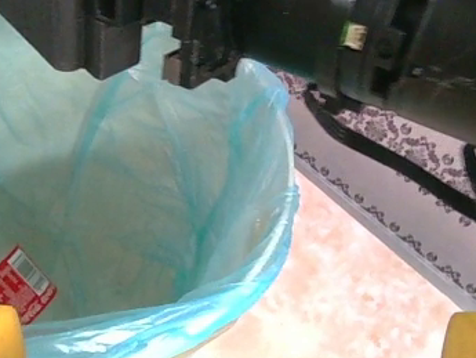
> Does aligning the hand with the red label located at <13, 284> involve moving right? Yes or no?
No.
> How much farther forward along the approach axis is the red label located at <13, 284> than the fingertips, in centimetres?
Close to 27.8 cm.
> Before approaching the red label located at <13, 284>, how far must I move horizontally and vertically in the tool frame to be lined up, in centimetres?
Shift 18.2 cm to the left and 23.3 cm down.
